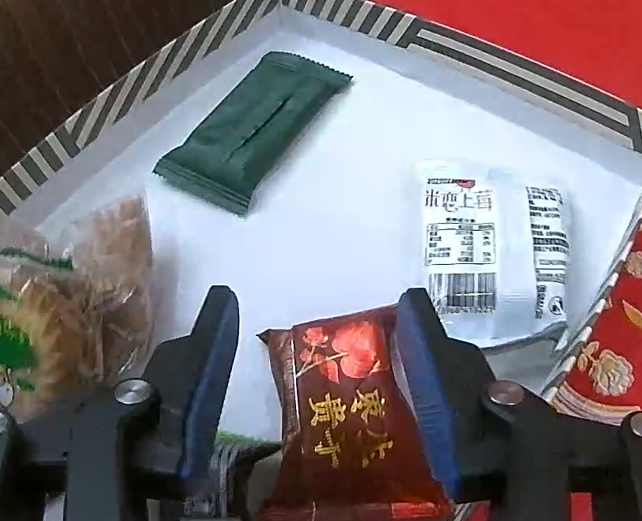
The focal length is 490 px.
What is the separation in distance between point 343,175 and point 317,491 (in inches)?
5.07

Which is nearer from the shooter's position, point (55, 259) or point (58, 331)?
point (58, 331)

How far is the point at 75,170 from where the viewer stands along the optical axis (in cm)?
21.6

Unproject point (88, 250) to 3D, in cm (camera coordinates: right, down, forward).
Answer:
(-8.5, -0.2, 16.5)

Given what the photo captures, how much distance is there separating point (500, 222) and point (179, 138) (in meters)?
0.158

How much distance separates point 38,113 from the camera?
1.365 feet

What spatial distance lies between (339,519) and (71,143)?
0.196 meters

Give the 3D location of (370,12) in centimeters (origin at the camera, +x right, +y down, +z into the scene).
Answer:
(2.4, -12.0, 21.4)

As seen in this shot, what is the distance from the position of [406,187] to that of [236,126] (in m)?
0.083

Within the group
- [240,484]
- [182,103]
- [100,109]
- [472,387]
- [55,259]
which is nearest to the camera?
[472,387]

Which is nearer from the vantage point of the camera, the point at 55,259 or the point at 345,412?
the point at 345,412

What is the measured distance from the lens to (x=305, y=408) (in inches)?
5.18

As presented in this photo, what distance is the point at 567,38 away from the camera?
0.772ft

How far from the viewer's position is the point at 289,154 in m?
0.214

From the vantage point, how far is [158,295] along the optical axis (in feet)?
0.615

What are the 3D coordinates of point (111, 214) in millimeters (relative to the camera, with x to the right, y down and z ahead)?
(-81, -16, 177)

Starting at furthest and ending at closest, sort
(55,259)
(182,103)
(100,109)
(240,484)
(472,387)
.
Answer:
(182,103), (100,109), (55,259), (240,484), (472,387)

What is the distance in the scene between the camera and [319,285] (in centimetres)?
18.0

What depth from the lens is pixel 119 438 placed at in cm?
7.0

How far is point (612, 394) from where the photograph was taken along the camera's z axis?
14.2 cm

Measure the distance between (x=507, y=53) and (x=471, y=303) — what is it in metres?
0.109

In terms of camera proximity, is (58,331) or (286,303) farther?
(286,303)

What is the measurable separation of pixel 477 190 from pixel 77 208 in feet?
0.601
